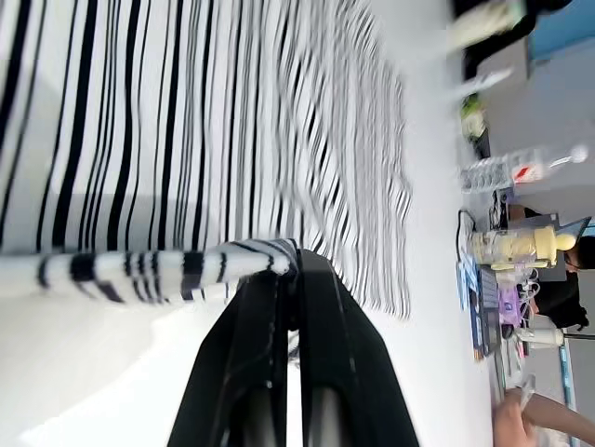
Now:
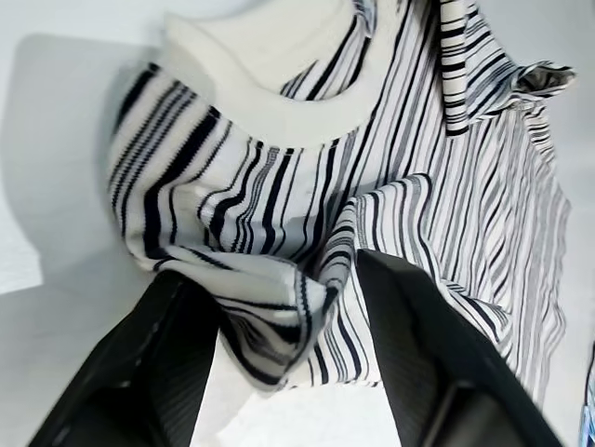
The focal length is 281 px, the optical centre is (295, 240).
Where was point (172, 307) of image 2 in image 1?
on the gripper
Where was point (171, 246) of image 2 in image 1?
moved
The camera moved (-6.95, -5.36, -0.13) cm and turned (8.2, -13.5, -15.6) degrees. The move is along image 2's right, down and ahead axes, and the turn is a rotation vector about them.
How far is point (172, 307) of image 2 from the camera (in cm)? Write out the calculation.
In image 1: it moves with the camera, so can't triangulate
Estimated depth ~ 6.2 cm
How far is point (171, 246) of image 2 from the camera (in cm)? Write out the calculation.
In image 1: it moved, so can't triangulate
Estimated depth ~ 8.3 cm
